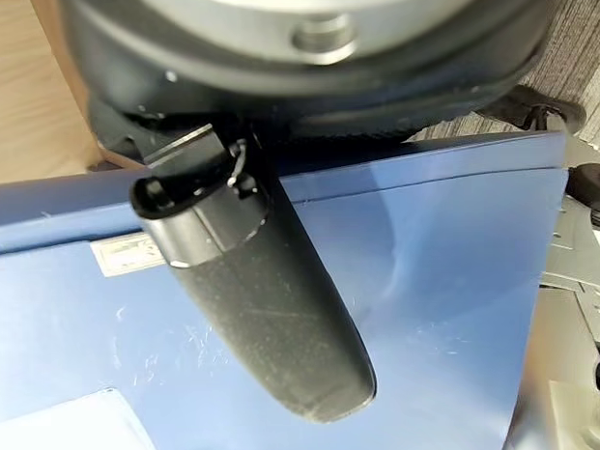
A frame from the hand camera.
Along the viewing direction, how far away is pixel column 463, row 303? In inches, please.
Depth: 5.7 in.

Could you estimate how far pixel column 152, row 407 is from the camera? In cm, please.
Around 13.1 cm.

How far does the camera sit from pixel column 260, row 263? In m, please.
About 0.064 m.

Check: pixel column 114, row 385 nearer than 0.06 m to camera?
no

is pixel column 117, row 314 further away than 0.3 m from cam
no

